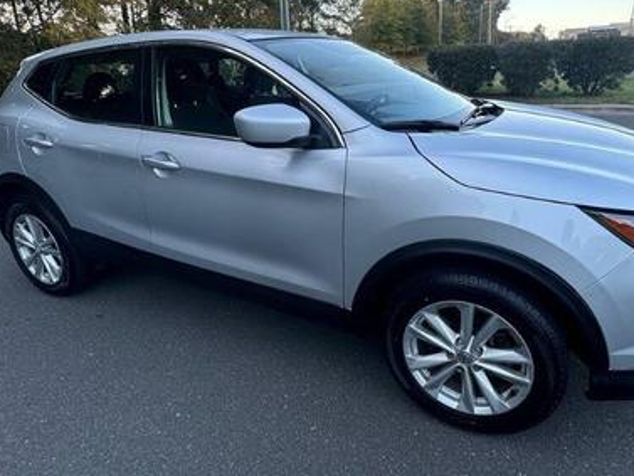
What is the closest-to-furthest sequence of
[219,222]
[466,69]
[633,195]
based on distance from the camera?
1. [633,195]
2. [219,222]
3. [466,69]

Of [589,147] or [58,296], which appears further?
[58,296]

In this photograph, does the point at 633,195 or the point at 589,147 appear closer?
the point at 633,195

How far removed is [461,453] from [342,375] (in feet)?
2.38

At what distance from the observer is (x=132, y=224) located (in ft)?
9.80

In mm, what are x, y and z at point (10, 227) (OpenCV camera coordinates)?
(-2152, -89, 3766)

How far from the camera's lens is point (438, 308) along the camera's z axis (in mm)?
2113

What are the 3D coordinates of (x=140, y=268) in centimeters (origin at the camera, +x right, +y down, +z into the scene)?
(-104, 17, 313)

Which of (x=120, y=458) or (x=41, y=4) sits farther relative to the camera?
(x=41, y=4)

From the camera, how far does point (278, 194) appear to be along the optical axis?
90.5 inches

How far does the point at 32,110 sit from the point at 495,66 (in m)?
11.7

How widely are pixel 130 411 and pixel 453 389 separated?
4.90 ft

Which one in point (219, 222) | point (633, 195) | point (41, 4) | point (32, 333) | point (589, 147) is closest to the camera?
point (633, 195)

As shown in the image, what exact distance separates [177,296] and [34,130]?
1.39 metres

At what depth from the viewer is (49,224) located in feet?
11.3

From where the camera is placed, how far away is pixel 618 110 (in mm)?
10072

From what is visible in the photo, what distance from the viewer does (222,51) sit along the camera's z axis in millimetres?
2552

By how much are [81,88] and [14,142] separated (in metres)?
0.66

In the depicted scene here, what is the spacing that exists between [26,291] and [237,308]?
1.61 m

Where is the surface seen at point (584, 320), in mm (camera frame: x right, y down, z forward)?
(966, 293, 1798)

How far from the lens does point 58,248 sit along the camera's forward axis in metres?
3.50

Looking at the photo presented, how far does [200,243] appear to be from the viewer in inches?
107

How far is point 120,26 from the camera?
54.9 feet
